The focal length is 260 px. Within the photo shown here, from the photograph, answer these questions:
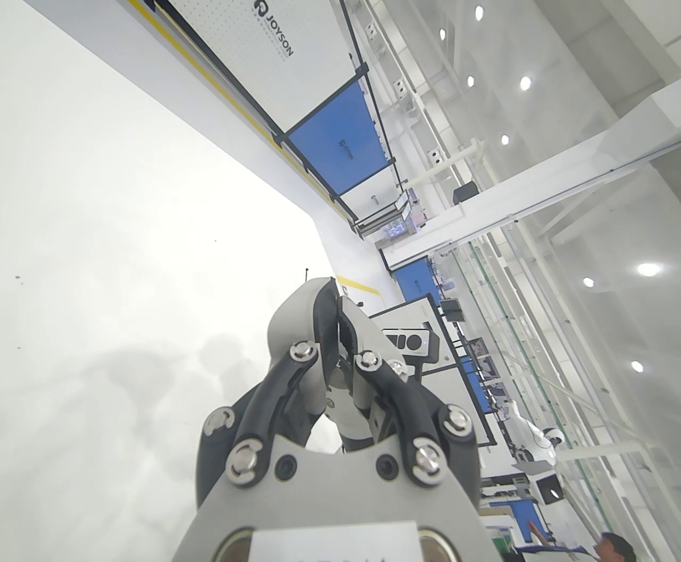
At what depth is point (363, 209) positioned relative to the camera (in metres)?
3.695

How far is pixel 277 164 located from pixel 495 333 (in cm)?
467.2

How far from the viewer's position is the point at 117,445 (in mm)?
174

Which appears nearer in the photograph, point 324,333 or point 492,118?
point 324,333

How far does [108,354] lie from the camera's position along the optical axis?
190 mm

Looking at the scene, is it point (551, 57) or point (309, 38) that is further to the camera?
point (551, 57)

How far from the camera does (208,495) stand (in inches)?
2.40

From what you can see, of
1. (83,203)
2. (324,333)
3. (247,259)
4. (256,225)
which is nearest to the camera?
(324,333)

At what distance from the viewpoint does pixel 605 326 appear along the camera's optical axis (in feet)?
11.256

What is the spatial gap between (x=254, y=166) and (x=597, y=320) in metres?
5.054

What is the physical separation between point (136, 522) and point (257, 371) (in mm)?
170

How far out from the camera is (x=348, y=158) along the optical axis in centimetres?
275.5

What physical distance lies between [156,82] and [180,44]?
614 mm

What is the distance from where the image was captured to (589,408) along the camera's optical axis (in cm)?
374.5

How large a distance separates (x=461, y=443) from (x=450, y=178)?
5242mm

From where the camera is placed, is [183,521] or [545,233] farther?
[545,233]

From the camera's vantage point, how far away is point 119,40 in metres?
1.123

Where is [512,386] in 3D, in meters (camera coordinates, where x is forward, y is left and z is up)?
(4.377, -3.208, -1.636)

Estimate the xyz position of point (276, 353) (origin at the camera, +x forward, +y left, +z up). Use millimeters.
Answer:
(99, 25, -23)

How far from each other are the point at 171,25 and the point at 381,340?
258.2 centimetres

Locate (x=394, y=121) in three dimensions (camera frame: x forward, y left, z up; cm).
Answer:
(436.5, -103.3, 323.2)

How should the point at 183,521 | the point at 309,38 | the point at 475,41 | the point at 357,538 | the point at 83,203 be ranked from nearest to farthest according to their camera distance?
the point at 357,538 → the point at 183,521 → the point at 83,203 → the point at 309,38 → the point at 475,41

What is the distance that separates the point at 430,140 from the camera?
429.5 cm
